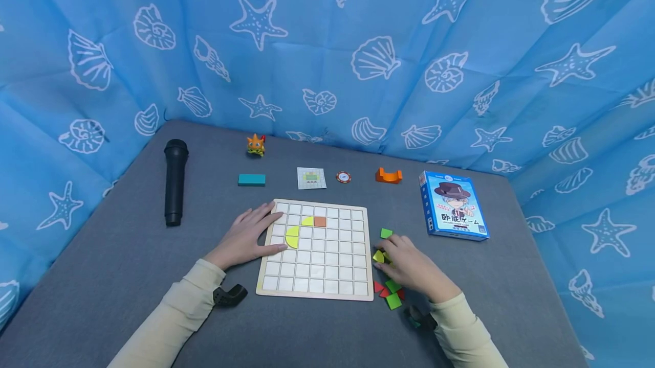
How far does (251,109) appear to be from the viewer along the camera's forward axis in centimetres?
61.9

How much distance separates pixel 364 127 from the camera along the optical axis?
625 mm

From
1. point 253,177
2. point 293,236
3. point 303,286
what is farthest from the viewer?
point 253,177

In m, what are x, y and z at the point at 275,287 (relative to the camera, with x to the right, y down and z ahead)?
(-0.090, 0.220, 0.459)

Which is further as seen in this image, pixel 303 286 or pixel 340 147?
pixel 340 147

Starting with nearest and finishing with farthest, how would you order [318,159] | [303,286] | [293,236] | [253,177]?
[303,286] → [293,236] → [253,177] → [318,159]

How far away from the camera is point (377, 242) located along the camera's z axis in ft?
1.768

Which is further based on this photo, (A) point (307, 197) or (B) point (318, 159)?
(B) point (318, 159)

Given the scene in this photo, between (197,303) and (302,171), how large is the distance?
375mm

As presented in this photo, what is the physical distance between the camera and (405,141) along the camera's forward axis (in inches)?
25.26

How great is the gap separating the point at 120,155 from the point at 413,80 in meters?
0.670

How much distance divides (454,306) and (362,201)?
298mm

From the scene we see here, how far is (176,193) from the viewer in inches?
20.81

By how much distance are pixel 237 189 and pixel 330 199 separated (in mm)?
222

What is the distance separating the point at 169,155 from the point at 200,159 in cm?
6.7

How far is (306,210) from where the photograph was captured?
1.843 feet

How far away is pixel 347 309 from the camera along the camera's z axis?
17.93 inches

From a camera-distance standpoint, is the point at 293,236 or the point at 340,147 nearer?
the point at 293,236

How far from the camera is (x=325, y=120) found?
647 mm

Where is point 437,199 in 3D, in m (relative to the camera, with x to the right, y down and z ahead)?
(0.280, 0.046, 0.595)

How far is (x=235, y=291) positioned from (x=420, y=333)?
1.129 feet

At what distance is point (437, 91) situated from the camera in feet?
1.709

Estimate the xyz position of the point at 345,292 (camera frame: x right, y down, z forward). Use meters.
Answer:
(0.042, 0.235, 0.468)
